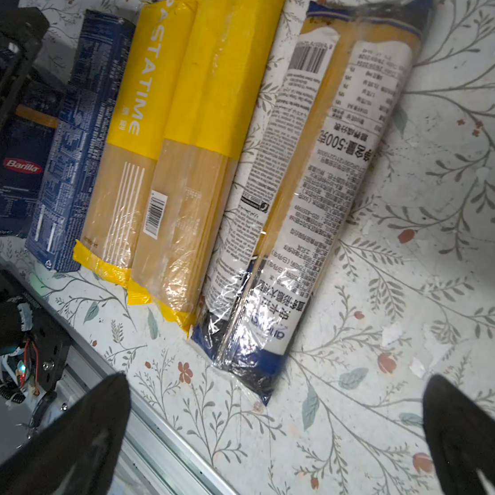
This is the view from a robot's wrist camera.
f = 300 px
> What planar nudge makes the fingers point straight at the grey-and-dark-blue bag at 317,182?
Right by 2.5 cm and up by 1.9 cm
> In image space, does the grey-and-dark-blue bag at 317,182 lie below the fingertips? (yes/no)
No
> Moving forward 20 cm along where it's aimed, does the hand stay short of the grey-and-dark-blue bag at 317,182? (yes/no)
No
